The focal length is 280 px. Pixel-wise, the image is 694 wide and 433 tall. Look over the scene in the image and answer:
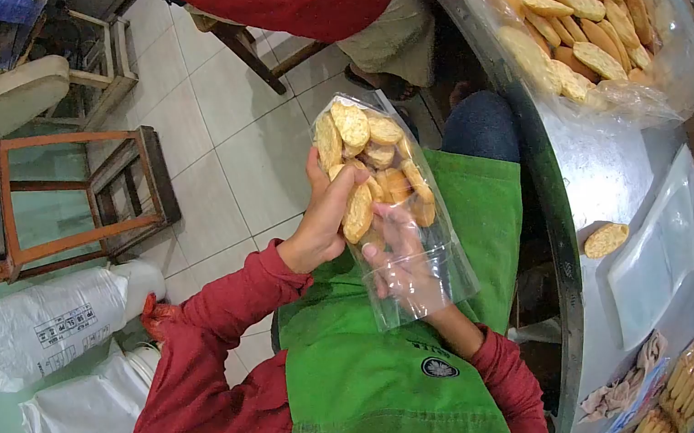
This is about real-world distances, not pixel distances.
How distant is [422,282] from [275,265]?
0.497 ft

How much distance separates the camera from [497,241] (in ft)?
1.03

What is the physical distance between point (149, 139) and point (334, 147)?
112.6cm

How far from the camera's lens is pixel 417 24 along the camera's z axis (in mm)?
428

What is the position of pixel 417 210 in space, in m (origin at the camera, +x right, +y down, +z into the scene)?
(0.077, -0.006, 0.301)

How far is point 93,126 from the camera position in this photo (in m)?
1.05

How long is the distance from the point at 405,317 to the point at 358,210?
12.6cm

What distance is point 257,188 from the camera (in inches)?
40.98

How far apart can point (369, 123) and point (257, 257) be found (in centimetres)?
20.7

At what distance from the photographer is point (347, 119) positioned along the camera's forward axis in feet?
1.10

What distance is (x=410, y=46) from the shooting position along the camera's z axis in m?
0.51

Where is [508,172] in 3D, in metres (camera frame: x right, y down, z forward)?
(0.196, -0.051, 0.294)

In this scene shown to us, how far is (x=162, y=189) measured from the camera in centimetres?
101.9

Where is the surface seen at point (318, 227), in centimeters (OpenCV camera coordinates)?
(-2.8, 1.1, 27.6)

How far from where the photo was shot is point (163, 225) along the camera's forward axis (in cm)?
101.6

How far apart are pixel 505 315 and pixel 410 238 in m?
0.23

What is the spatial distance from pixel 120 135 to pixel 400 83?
1.22m

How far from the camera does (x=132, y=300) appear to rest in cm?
92.8
